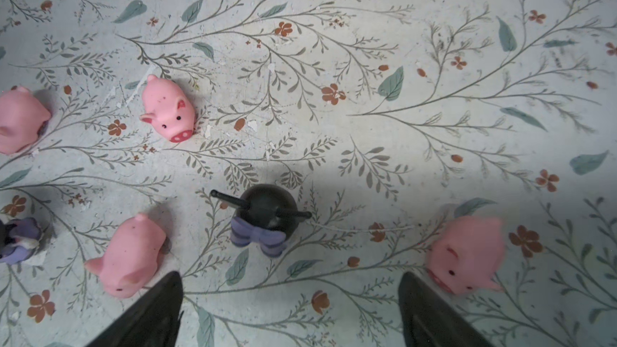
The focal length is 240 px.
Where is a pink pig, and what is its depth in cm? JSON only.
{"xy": [126, 266], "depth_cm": 14.4}
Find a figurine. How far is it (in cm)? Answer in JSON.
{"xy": [468, 253], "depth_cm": 13.7}
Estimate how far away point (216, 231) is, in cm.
17.1
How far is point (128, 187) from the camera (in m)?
0.18
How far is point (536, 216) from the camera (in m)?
0.17
